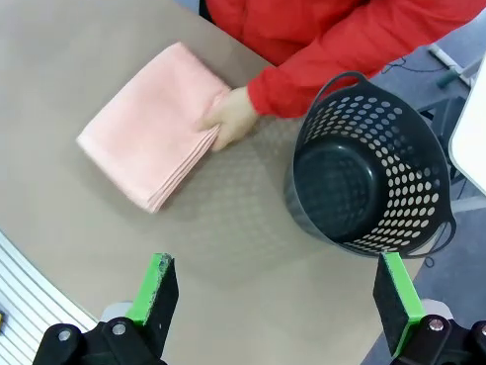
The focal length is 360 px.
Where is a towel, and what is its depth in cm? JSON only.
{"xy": [151, 123], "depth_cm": 58.9}
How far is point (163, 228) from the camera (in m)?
0.62
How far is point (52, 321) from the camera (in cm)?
67.7
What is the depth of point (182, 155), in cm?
58.8
